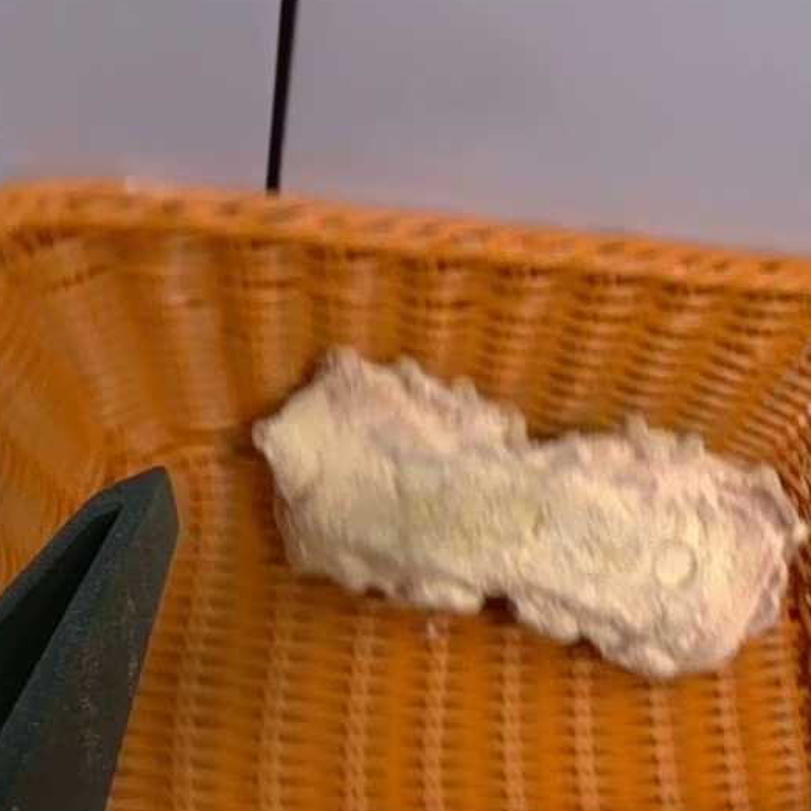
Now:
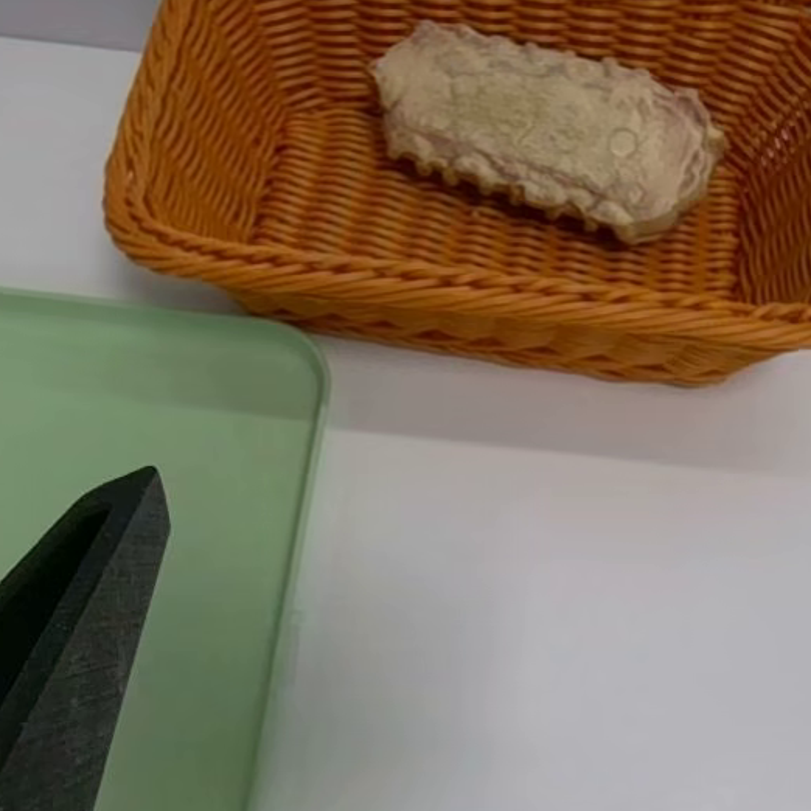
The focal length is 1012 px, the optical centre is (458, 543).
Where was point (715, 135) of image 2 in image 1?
[799, 536]
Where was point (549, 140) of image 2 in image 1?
[561, 558]
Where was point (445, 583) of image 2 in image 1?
out of view
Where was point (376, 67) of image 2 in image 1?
[268, 434]
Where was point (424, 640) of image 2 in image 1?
out of view
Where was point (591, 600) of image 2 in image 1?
out of view
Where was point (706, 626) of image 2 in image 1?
out of view
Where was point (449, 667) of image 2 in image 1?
out of view
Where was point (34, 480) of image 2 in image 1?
out of view
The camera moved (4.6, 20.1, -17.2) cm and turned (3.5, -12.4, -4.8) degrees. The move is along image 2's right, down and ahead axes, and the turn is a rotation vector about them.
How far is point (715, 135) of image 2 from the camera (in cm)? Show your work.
Match in image 1: (799, 536)
Lens distortion: small
Without the rotation = (799, 536) rotated by (-3.5, 12.4, 4.8) degrees = (1064, 642)
Shift in y = 642 - 135 = 507 px
Pixels from centre = 642 - 543 = 99 px
Depth = (focal length * move down - pixels from centre * move ahead) / shift = (1012 * 20.1 - 99 * (-17.2)) / 507 = (20341.2 - (-1702.8)) / 507 = 22044 / 507 = 43.5 cm
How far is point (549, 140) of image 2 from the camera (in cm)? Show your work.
Match in image 1: (561, 558)
Lens distortion: small
Without the rotation = (561, 558) rotated by (-3.5, 12.4, 4.8) degrees = (787, 641)
Shift in y = 641 - 140 = 501 px
Pixels from centre = 641 - 543 = 98 px
Depth = (focal length * move down - pixels from centre * move ahead) / shift = (1012 * 20.1 - 98 * (-17.2)) / 501 = (20341.2 - (-1685.6)) / 501 = 22026.8 / 501 = 44.0 cm
